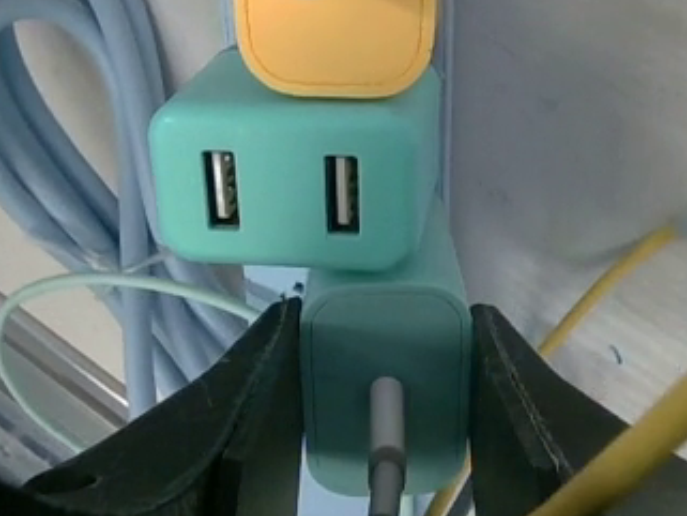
Q: Relative to the camera, is point [469, 238] farther off than point [356, 58]? Write 1 for yes and 0 for no.
A: 1
Q: Relative to the camera, is point [69, 442] farther off than point [161, 54]? Write 1 for yes and 0 for no.
A: 1
Q: Relative to the camera, is point [416, 155] farther off than point [328, 469]? Write 1 for yes and 0 for no.
A: 1
